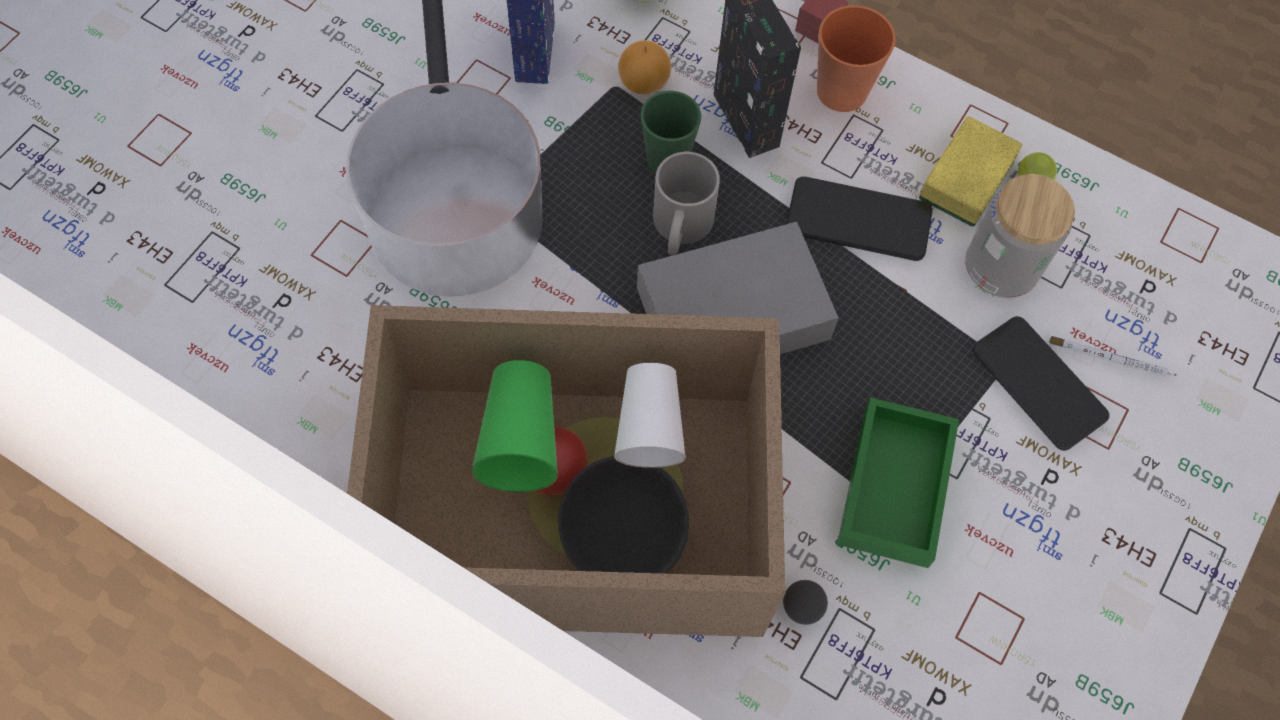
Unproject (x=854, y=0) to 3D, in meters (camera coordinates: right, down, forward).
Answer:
(0.444, -0.745, 2.642)

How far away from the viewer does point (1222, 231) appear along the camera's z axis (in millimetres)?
1438

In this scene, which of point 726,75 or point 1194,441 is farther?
point 726,75

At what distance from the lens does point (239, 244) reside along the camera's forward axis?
4.599 feet

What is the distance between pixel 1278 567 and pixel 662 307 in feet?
4.612

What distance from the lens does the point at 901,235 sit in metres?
1.416

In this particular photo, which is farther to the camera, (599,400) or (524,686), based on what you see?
(599,400)

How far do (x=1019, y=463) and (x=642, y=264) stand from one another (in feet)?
1.449

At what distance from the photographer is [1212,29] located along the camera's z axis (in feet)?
8.635

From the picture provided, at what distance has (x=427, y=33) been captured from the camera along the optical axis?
4.509 feet

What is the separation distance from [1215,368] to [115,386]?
3.665 feet

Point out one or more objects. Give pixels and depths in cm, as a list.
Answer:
- ball (1038, 165): 142.0 cm
- phone (1041, 383): 134.5 cm

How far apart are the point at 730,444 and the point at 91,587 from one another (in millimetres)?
1296

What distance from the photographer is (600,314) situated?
1186 mm

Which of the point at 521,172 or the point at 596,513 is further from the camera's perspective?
the point at 521,172

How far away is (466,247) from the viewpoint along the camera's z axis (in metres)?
1.286

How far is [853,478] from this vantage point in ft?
4.183

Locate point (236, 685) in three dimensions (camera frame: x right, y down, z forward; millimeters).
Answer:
(-644, 519, 2034)
